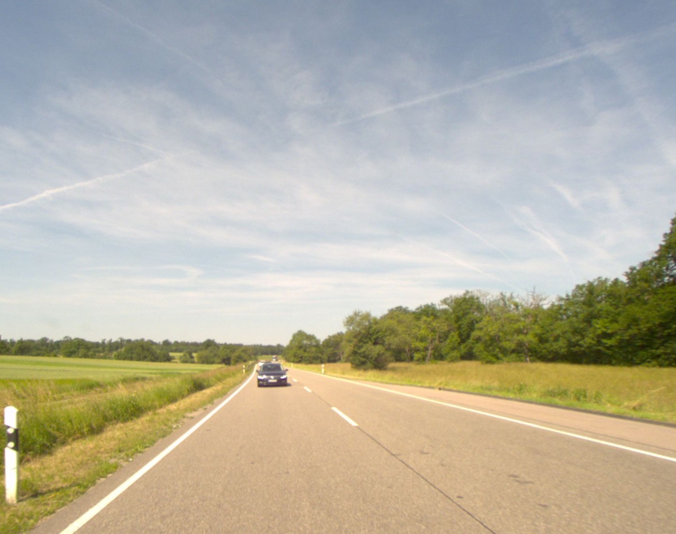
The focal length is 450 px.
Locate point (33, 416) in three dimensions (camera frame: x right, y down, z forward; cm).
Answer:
(-549, 260, 706)

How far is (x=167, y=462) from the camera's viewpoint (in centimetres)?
676

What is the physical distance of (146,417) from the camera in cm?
1297

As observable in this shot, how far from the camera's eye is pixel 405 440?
28.5 ft

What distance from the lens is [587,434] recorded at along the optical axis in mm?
9592

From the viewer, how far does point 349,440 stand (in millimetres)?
8614

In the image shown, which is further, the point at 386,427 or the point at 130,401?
the point at 130,401

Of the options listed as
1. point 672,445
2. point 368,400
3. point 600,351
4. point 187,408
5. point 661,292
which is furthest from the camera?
point 600,351

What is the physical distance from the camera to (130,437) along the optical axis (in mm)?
9236

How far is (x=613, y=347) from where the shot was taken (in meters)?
66.0

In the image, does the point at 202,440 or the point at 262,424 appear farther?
the point at 262,424

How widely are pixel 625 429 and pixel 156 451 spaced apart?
10479 millimetres

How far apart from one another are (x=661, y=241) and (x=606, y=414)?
6737 cm

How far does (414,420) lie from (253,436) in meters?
4.40

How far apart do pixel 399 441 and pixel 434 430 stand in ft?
5.46

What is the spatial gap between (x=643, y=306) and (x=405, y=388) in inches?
2051

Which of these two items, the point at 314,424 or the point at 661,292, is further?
the point at 661,292

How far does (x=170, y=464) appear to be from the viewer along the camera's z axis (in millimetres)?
6709

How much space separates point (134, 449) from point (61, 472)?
1.80 meters

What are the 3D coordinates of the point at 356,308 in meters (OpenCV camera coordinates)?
(2.15, 5.64, 60.83)

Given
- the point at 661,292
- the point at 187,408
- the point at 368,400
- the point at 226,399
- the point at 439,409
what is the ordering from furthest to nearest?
the point at 661,292, the point at 226,399, the point at 368,400, the point at 187,408, the point at 439,409

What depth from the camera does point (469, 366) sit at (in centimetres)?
5729

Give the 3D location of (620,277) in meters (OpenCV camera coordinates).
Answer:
(38.53, 2.26, 69.92)
